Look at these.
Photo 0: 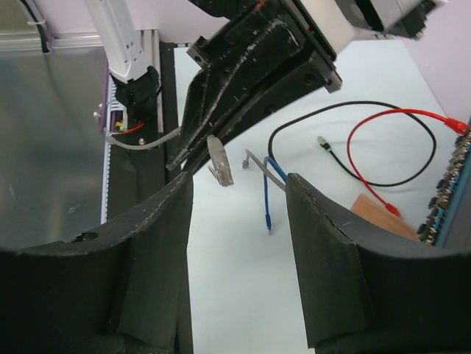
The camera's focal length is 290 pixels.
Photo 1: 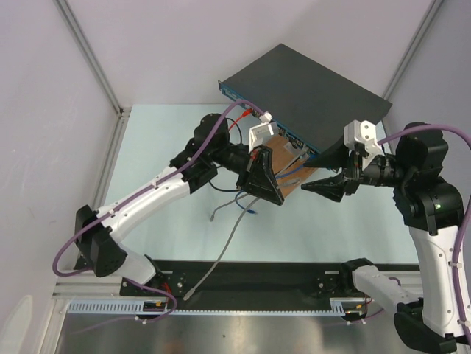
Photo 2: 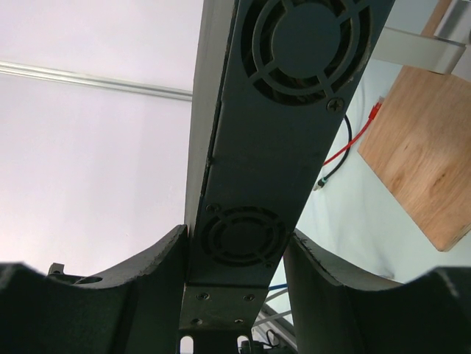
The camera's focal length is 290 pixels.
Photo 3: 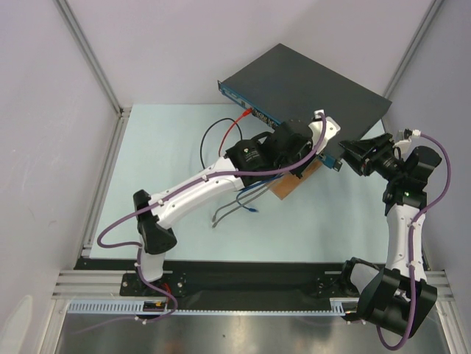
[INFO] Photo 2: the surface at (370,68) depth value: 20.1 in
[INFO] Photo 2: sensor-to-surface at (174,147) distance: 39.4 in
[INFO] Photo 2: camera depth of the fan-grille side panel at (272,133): 3.7 in
